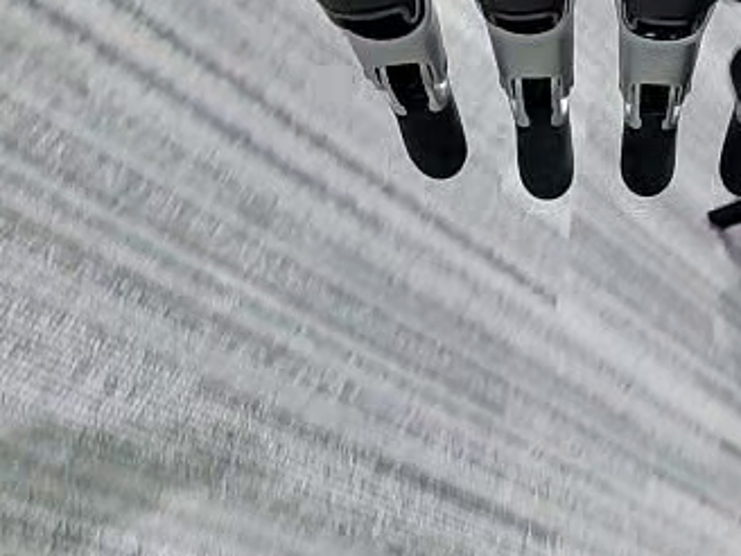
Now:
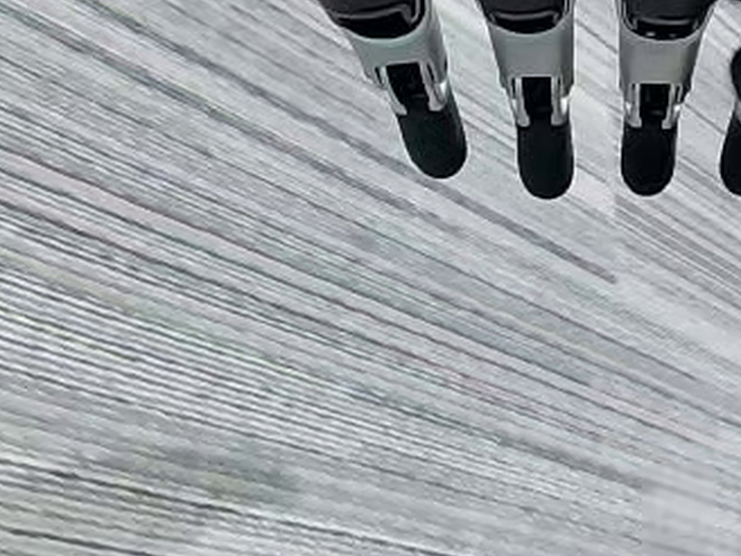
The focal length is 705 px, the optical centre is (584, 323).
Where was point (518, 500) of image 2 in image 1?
[384, 539]
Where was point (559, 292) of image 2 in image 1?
[486, 306]
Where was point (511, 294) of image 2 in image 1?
[426, 301]
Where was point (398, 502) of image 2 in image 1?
[221, 526]
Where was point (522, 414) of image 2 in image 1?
[412, 438]
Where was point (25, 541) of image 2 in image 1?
out of view
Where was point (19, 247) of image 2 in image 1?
out of view
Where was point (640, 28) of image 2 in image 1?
on the gripper
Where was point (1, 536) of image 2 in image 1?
out of view
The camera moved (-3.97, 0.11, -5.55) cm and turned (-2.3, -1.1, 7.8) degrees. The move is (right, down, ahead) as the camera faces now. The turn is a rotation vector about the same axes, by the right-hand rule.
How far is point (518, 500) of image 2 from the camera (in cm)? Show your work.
Same point in image 1: (384, 539)
Lens distortion: small
Corrected for the turn = (384, 539) rotated by (2.3, 1.1, -7.8) degrees = (429, 531)
Shift in x = 429 - 518 = -89 px
Pixels from centre = 429 - 584 = -155 px
Depth = (focal length * move right - pixels from centre * move ahead) / shift = (705 * (-3.97) - (-155) * (-5.55)) / (-89) = (-2798.85 - 860.25) / (-89) = -3659.1 / (-89) = 41.1 cm
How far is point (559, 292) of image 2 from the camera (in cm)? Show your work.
Same point in image 1: (486, 306)
Lens distortion: small
Corrected for the turn = (486, 306) rotated by (2.3, 1.1, -7.8) degrees = (496, 290)
Shift in x = 496 - 559 = -63 px
Pixels from centre = 496 - 584 = -88 px
Depth = (focal length * move right - pixels from centre * move ahead) / shift = (705 * (-3.97) - (-88) * (-5.55)) / (-63) = (-2798.85 - 488.4) / (-63) = -3287.25 / (-63) = 52.2 cm
